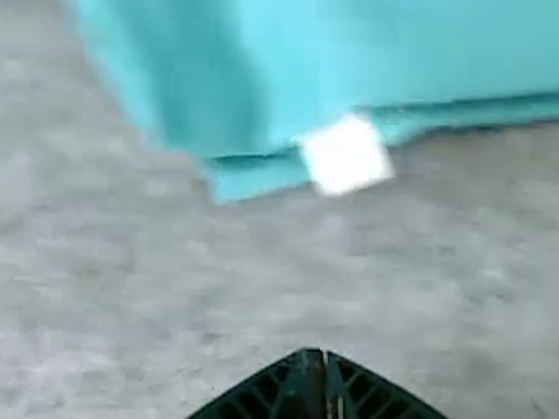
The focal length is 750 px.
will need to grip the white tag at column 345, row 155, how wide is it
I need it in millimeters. Roughly 17 millimeters
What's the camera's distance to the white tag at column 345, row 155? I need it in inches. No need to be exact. Roughly 6 inches
